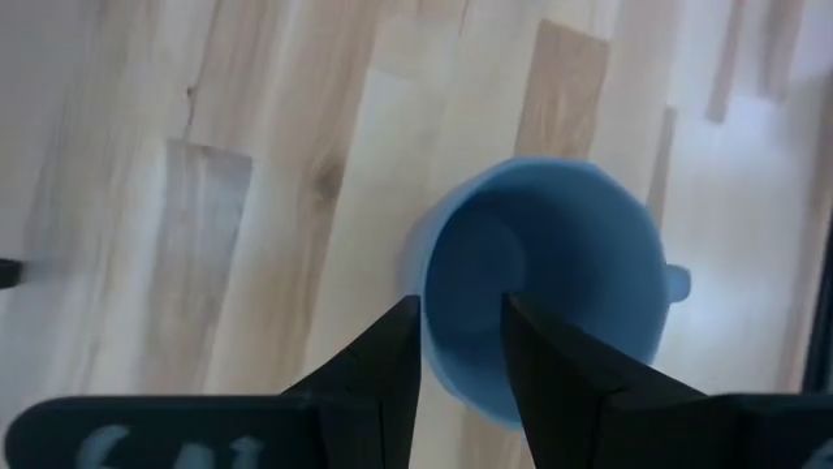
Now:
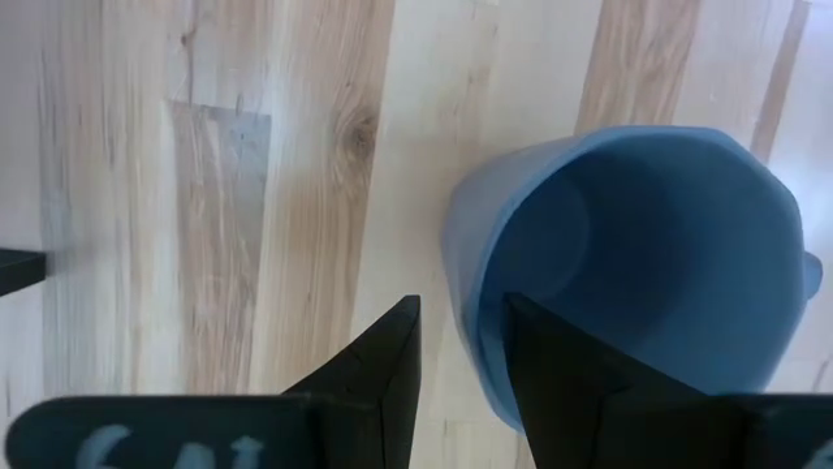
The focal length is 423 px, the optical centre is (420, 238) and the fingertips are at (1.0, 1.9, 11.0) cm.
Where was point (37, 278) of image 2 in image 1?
[7, 284]
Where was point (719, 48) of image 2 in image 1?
[615, 136]
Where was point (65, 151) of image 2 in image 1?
[64, 173]
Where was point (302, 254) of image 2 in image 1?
[267, 278]
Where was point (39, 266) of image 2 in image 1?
[13, 273]
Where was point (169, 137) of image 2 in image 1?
[162, 168]
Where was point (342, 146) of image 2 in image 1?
[312, 187]
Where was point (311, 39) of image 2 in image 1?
[294, 102]
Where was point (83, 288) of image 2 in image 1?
[52, 299]
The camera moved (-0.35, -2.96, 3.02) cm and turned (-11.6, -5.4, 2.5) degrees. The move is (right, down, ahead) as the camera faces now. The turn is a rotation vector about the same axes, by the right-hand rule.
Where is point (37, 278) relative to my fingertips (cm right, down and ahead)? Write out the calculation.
In image 1: (7, 284)
Lens distortion: small
Corrected for the turn = (7, 284) rotated by (11.6, 5.4, -2.5) degrees = (81, 213)
Shift in y = 213 − 278 = -65 px
Pixels from centre = 213 − 238 = -25 px
Depth = (focal length × move down − pixels from centre × move ahead) ÷ shift = (423 × (-2.96) − (-25) × 3.02) ÷ (-65) = (-1252.08 − (-75.5)) ÷ (-65) = -1176.58 ÷ (-65) = 18.1 cm
Right of the camera ≈ -16.7 cm
Down from the camera ≈ 1.7 cm
From the fingertips = (right, down, depth) − fingertips = (-16.7, 1.7, 18.1) − (1.0, 1.9, 11.0) = (-17.7, -0.2, 7.1) cm
Between the fingers? no
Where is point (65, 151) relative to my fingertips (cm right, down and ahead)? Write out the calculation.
In image 1: (64, 173)
Lens distortion: small
Corrected for the turn = (64, 173) rotated by (11.6, 5.4, -2.5) degrees = (109, 104)
Shift in y = 104 − 151 = -47 px
Pixels from centre = 104 − 238 = -134 px
Depth = (focal length × move down − pixels from centre × move ahead) ÷ shift = (423 × (-2.96) − (-134) × 3.02) ÷ (-47) = (-1252.08 − (-404.68)) ÷ (-47) = -847.4 ÷ (-47) = 18.0 cm
Right of the camera ≈ -15.3 cm
Down from the camera ≈ -3.8 cm
From the fingertips = (right, down, depth) − fingertips = (-15.3, -3.8, 18.0) − (1.0, 1.9, 11.0) = (-16.3, -5.7, 7.0) cm
Between the fingers? no
